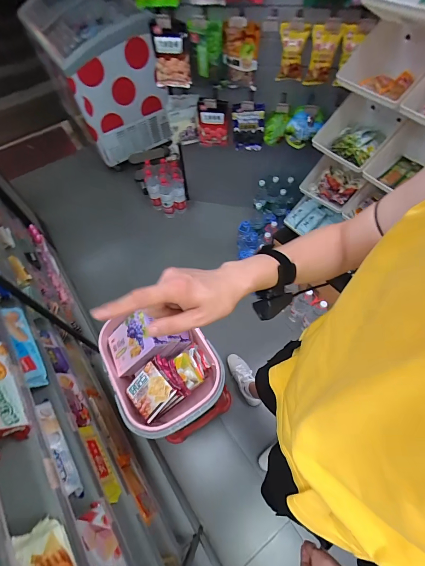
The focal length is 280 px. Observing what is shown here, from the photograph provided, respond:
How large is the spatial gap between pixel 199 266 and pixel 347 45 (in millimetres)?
1619

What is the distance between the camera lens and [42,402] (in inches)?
29.59

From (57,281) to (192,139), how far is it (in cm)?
110.4

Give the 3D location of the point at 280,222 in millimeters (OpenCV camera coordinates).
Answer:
(420, -372, 1749)

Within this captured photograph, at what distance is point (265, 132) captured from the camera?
1503 mm

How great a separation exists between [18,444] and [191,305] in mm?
531

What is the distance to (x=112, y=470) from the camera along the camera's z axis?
0.82 m

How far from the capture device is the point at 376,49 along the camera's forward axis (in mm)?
930

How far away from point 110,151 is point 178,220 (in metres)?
0.70

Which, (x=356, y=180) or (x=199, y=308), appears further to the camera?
(x=356, y=180)

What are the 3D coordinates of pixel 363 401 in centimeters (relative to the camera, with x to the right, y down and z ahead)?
(14.9, 11.8, 28.0)

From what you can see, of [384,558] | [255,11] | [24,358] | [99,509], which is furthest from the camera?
[255,11]

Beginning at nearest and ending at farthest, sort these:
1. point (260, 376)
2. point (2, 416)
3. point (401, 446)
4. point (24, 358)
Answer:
point (401, 446) → point (2, 416) → point (24, 358) → point (260, 376)

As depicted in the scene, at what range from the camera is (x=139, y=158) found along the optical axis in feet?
7.28

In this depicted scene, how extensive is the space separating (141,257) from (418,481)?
6.907ft

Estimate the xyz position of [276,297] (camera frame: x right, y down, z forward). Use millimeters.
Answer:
(98, 22, 431)

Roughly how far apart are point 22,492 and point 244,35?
1642 mm

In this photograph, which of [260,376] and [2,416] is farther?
[260,376]

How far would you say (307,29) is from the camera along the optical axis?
1.20 meters

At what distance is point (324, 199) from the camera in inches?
49.64

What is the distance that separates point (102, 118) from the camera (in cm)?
188.0

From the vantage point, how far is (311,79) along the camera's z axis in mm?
1301

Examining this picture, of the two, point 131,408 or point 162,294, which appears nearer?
point 162,294
